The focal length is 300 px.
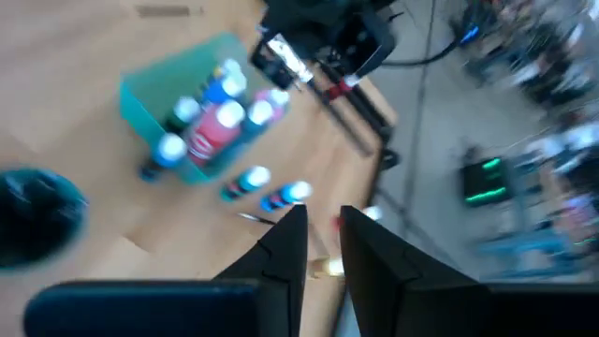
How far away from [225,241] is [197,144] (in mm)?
169

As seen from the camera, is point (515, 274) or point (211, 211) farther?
point (515, 274)

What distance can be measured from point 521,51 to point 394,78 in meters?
3.049

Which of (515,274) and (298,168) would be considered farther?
(515,274)

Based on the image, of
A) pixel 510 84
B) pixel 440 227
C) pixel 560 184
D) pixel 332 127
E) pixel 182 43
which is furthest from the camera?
pixel 510 84

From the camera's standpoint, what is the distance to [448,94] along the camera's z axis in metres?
4.526

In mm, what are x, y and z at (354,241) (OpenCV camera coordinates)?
(17, 22, 90)

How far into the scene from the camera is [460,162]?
3829mm

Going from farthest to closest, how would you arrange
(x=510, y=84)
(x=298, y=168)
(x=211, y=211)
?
(x=510, y=84)
(x=298, y=168)
(x=211, y=211)

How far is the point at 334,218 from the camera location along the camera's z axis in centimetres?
67.5

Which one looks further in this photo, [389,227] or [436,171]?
[436,171]

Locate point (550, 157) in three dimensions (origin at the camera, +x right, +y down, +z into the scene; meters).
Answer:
(2.821, -0.096, 3.365)

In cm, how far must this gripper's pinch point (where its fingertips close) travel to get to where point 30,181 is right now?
28.4

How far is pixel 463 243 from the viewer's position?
3081mm

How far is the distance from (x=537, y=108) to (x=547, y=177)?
236.8 centimetres

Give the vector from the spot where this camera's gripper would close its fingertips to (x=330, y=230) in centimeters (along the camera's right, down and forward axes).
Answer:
(6.0, 12.0, 54.6)

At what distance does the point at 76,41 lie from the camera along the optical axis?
440 mm

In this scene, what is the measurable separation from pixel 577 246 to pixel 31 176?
12.386ft

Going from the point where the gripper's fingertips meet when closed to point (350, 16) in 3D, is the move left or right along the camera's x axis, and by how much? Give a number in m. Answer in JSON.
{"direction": "right", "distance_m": 0.038}

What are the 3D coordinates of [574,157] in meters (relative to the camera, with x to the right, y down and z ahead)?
(2.996, -0.093, 3.273)

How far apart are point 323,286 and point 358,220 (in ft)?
1.768

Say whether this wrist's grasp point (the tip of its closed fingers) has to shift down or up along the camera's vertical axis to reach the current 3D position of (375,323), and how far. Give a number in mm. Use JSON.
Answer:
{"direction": "down", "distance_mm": 20}

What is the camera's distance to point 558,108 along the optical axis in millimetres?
4675

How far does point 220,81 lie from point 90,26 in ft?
0.801

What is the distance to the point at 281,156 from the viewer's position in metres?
0.634

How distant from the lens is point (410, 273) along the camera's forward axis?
62 mm

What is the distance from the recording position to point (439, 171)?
3305 mm
